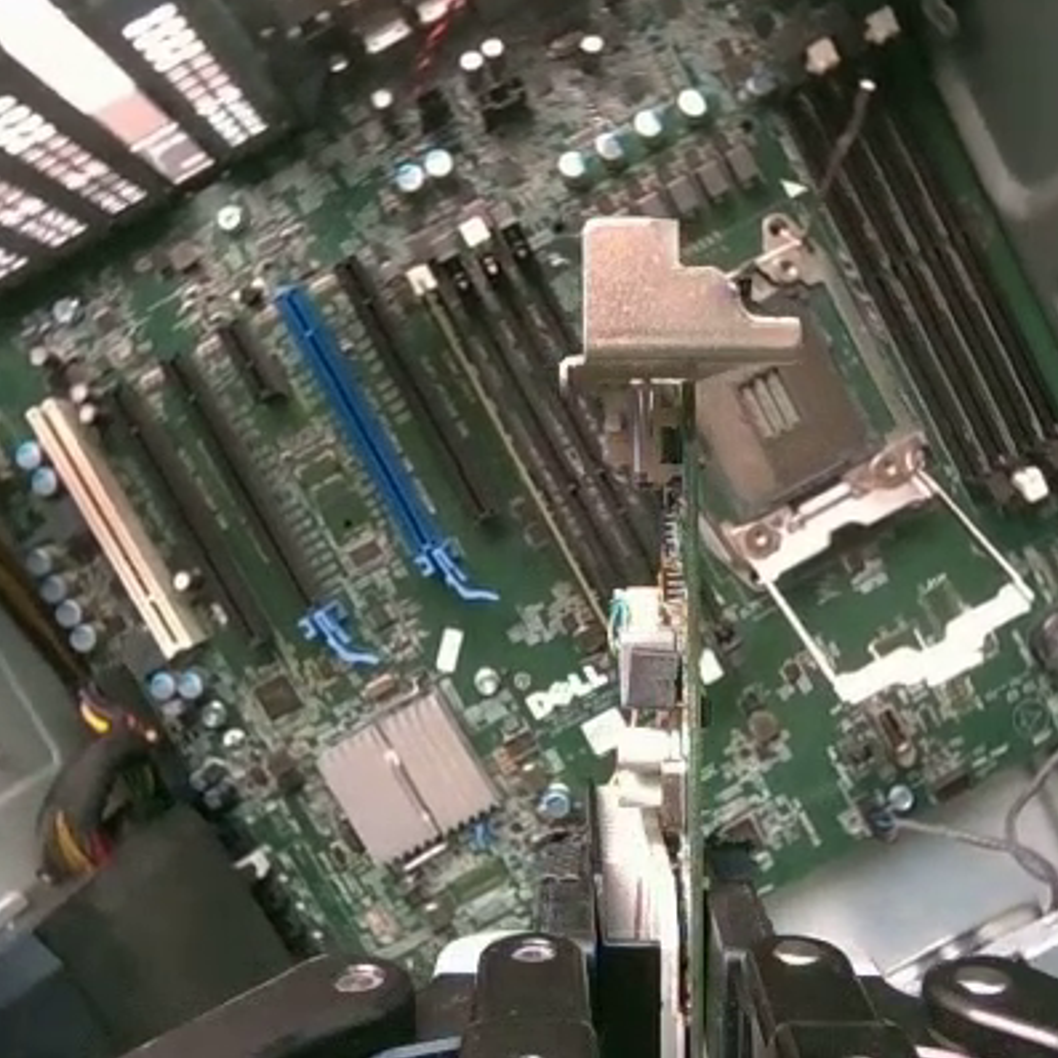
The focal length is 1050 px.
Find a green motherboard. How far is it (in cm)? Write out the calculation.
Position in the image: (422, 217)
Edge pixels: (146, 683), (1015, 265)
Apparent span = sqrt((1015 - 146)^2 + (683 - 265)^2) = 964 px
Actual span: about 30.4 cm
Depth = focal length * actual span / apparent span = 1050 * 30.4 / 964 = 33.1 cm
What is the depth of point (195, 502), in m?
0.33
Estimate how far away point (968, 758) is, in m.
0.35
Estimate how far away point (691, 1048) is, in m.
0.13
